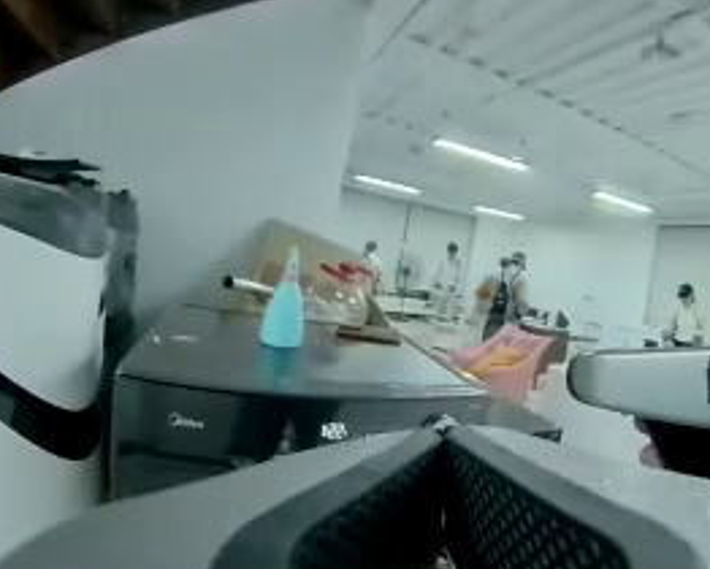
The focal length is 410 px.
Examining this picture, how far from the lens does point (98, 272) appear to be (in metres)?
0.833

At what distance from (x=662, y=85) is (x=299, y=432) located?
331.9 cm

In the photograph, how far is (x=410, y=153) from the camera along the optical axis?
4.752m

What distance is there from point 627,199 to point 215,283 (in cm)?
476.4

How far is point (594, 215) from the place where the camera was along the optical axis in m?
4.636

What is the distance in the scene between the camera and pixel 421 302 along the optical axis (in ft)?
16.492

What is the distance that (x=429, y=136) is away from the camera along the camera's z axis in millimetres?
4577

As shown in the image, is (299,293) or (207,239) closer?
(299,293)

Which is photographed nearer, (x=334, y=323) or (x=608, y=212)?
(x=334, y=323)

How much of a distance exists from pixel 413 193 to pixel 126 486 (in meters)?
4.731

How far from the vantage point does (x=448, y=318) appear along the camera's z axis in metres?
4.929

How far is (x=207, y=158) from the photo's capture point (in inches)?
75.29

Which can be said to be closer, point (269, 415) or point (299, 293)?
point (269, 415)

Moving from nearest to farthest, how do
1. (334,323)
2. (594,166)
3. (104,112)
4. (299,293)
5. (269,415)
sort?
(269,415) < (299,293) < (334,323) < (104,112) < (594,166)

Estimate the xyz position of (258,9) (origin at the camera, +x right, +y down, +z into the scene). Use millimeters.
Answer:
(-553, -1379, 1822)

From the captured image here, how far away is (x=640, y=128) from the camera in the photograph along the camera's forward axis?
9.997ft

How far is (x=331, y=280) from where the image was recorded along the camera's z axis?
1506 millimetres

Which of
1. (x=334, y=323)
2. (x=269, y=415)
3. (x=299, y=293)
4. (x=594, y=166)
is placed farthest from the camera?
(x=594, y=166)

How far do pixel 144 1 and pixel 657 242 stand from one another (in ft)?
19.578

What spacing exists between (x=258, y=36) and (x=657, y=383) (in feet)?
7.376

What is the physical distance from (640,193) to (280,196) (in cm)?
458.3

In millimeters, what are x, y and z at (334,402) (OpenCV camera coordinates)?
(-33, 178, 622)

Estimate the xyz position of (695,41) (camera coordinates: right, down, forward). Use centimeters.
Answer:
(203.1, -145.0, 163.4)
